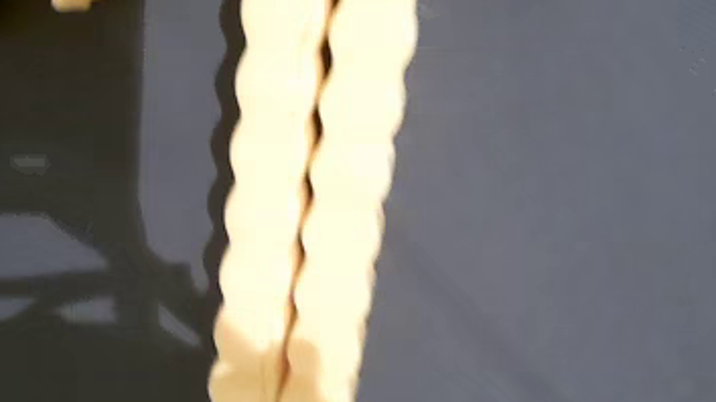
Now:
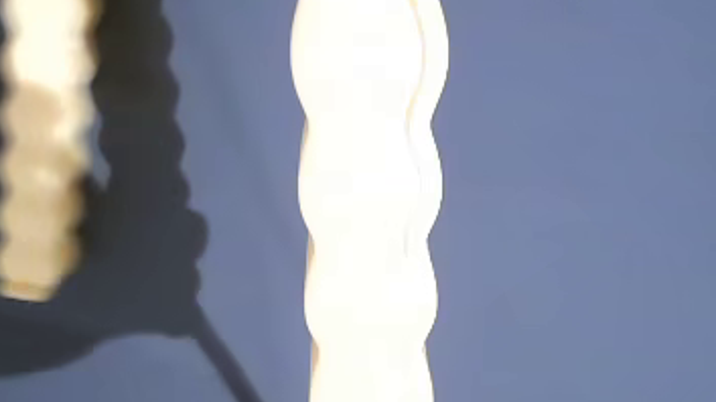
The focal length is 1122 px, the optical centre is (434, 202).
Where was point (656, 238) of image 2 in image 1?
out of view
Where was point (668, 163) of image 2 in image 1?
out of view
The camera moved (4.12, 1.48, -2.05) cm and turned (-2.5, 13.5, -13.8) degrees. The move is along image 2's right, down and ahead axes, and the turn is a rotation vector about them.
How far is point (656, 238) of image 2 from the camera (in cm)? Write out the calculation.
In image 1: out of view, so can't triangulate
Estimated depth: about 20.2 cm
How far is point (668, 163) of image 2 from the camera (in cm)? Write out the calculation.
In image 1: out of view, so can't triangulate
Estimated depth: about 19.8 cm
